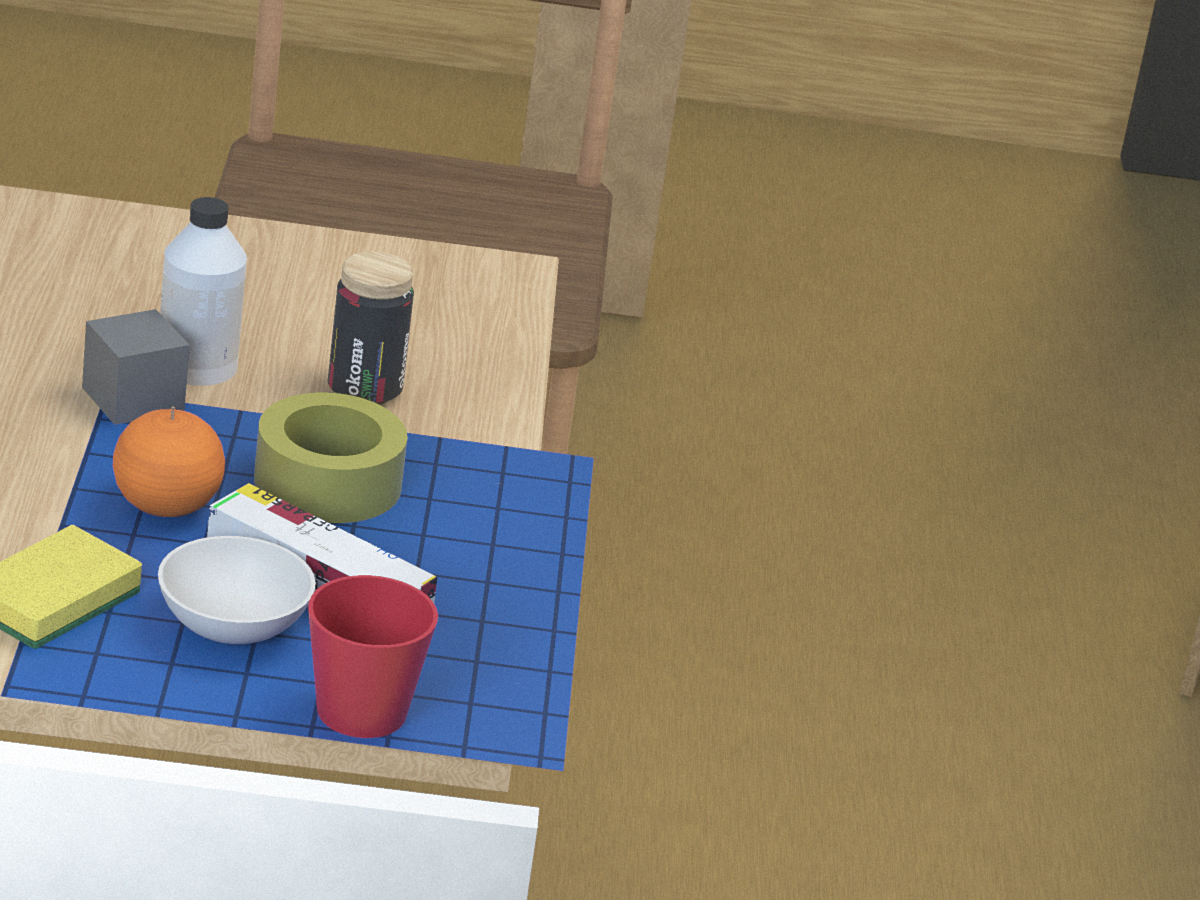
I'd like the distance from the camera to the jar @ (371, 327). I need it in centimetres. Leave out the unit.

278

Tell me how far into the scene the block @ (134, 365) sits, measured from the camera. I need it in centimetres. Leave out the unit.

272

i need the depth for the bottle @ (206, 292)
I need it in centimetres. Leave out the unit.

277

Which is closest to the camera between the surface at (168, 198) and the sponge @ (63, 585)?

sponge @ (63, 585)

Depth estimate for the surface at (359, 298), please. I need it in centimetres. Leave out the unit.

277

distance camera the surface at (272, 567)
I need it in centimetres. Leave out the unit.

255

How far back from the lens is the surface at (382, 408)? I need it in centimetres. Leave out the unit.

272

